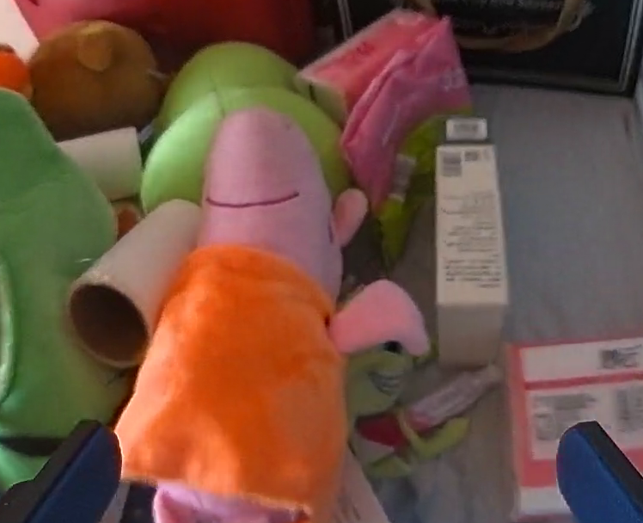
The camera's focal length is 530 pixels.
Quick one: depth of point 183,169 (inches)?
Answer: 11.8
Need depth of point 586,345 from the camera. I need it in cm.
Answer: 25.6
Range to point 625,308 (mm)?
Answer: 316
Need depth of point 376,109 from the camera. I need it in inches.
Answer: 12.7
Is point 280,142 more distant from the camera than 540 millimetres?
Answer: No.
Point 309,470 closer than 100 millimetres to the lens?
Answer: No.
